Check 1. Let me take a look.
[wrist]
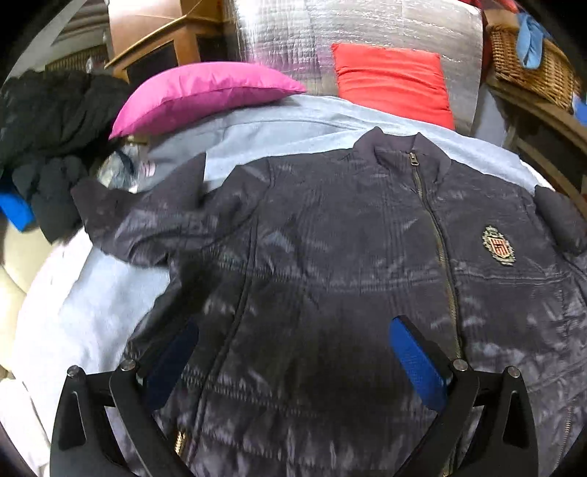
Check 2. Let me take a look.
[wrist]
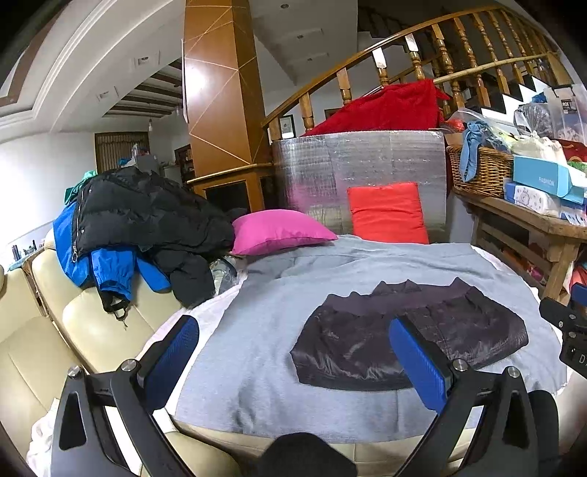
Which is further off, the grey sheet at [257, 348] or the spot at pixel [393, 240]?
the spot at pixel [393, 240]

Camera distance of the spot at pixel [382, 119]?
approx. 1039 millimetres

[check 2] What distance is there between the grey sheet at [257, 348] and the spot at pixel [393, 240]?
approx. 827 millimetres

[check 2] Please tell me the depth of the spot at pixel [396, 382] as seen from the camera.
approx. 326 millimetres

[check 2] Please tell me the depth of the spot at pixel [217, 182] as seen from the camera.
approx. 1172 millimetres

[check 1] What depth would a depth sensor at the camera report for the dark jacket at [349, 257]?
approx. 180 millimetres

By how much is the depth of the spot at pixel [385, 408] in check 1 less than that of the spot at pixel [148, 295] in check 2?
516 millimetres

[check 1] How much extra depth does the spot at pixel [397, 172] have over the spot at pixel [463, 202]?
approx. 55 millimetres

